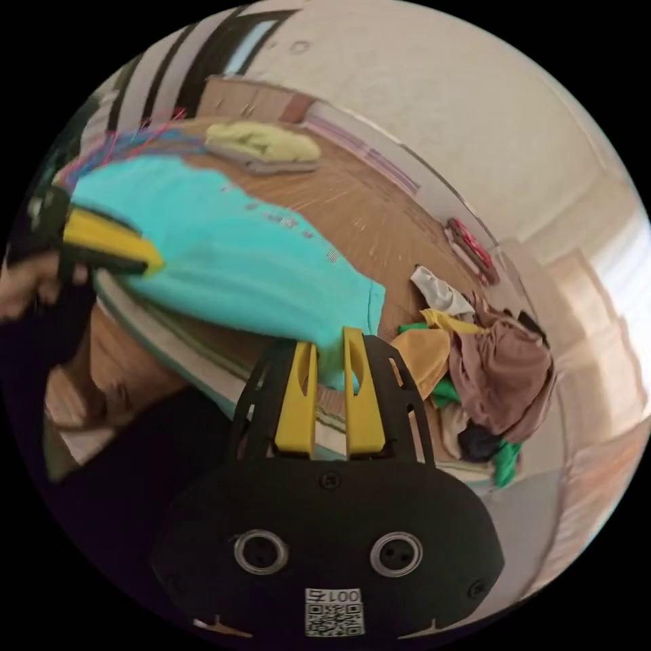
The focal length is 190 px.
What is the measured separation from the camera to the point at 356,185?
708 mm

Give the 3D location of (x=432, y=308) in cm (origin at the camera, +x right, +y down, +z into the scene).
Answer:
(25.0, -5.5, 41.0)

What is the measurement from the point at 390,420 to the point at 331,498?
0.04m

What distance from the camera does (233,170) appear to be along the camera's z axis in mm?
329

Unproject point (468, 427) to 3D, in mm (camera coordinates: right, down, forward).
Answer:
(279, 188, 283)

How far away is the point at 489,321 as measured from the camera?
375 mm

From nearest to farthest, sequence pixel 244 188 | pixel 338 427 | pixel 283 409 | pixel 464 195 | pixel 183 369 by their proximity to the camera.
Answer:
pixel 283 409
pixel 183 369
pixel 338 427
pixel 244 188
pixel 464 195

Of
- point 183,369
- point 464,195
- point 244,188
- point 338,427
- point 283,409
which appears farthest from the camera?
point 464,195

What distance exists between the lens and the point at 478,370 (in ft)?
0.99

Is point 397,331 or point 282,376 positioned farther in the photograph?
point 397,331

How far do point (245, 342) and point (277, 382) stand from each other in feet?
0.42

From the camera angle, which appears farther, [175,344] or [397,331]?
[397,331]

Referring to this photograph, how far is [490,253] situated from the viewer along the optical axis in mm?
1370

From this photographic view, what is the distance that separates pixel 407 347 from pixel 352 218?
414mm

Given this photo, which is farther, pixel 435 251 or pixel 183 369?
pixel 435 251

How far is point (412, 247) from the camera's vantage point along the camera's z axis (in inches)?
25.70

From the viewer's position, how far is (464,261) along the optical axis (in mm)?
1207

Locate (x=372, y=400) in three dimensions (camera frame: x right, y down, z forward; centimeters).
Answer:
(1.9, 2.8, 7.3)

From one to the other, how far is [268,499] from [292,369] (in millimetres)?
56

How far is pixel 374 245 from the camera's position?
1.549 ft

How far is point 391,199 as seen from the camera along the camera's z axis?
92.0cm

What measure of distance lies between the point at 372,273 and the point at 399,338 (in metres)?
0.17

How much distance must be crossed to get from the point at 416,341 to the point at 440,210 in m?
1.81
